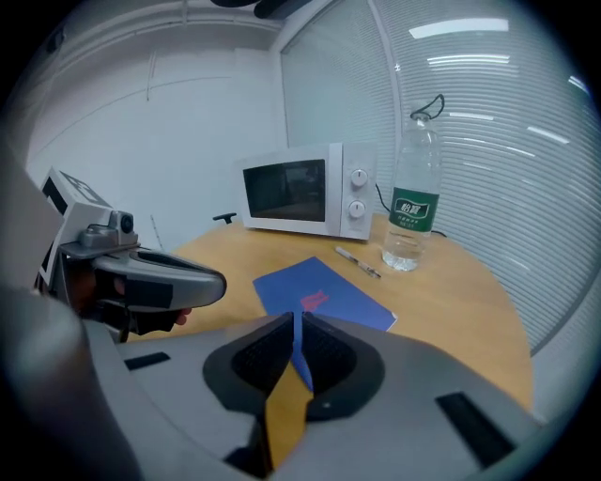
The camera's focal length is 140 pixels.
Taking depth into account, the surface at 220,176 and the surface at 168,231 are 77.7 cm apart.
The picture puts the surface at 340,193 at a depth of 32.8 cm.
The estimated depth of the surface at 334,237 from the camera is 42.1 cm.
